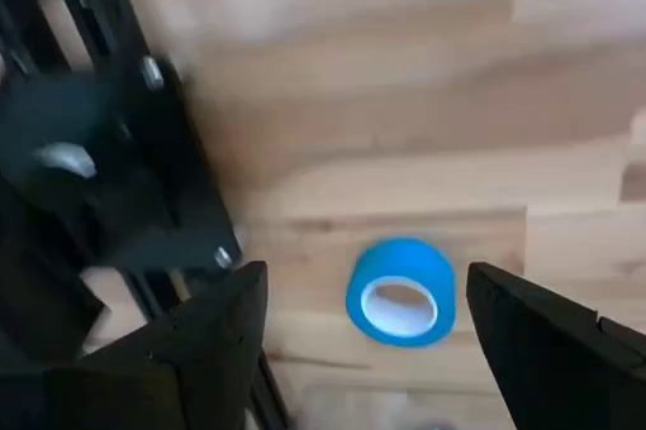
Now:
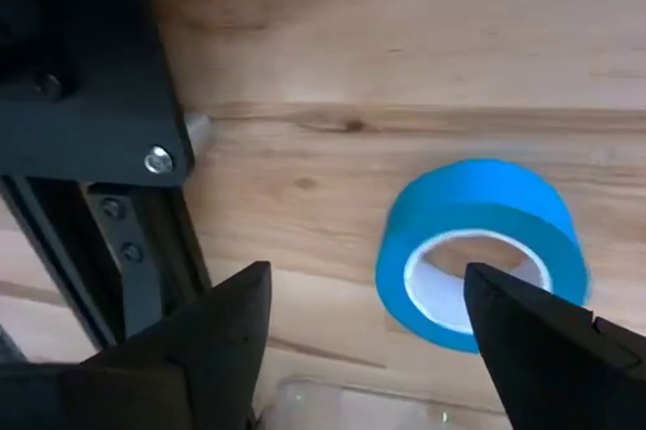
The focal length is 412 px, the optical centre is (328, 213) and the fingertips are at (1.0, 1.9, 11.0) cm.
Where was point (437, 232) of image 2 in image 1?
[379, 281]
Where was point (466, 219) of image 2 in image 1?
[390, 274]
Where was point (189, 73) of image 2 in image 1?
[234, 207]
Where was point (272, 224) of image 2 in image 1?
[285, 282]
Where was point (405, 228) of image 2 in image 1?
[361, 279]
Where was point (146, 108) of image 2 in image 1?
[212, 226]
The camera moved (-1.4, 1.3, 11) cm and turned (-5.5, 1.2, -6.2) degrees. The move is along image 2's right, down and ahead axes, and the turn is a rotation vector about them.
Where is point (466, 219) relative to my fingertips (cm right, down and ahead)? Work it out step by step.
Match in image 1: (390, 274)
Lens distortion: small
With the camera's turn undone = (390, 274) rotated by (5.5, -1.2, 6.2) degrees = (376, 240)
Shift in x = 376 - 466 = -90 px
Pixels from centre = 376 - 328 = 48 px
Depth = (focal length · move right - pixels from centre · move ahead) / shift = (412 · (-1.4) - 48 · 11) / (-90) = (-576.8 - 528) / (-90) = -1104.8 / (-90) = 12.3 cm
Right of the camera = (x - centre x) · depth / focal length = (466 - 328) · 12.3 / 412 = 4.1 cm
Down from the camera = (y - centre y) · depth / focal length = (219 - 213) · 12.3 / 412 = 0.2 cm
Offset = (right, down, depth) - fingertips = (4.1, 0.2, 12.3) - (1.0, 1.9, 11.0) = (3.1, -1.7, 1.3) cm
Between the fingers? no
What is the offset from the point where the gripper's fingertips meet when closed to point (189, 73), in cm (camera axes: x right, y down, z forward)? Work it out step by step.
Match in image 1: (234, 207)
Lens distortion: small
With the camera's turn undone = (234, 207) rotated by (5.5, -1.2, 6.2) degrees = (228, 156)
Shift in y = 156 - 73 = 83 px
Pixels from centre = 156 - 213 = -57 px
Depth = (focal length · move down - pixels from centre · move ahead) / shift = (412 · 1.3 - (-57) · 11) / 83 = (535.6 - (-627)) / 83 = 1162.6 / 83 = 14.0 cm
Right of the camera = (x - centre x) · depth / focal length = (189 - 328) · 14.0 / 412 = -4.7 cm
Down from the camera = (y - centre y) · depth / focal length = (73 - 213) · 14.0 / 412 = -4.8 cm
Offset = (right, down, depth) - fingertips = (-4.7, -4.8, 14.0) - (1.0, 1.9, 11.0) = (-5.7, -6.7, 3.0) cm
Between the fingers? no
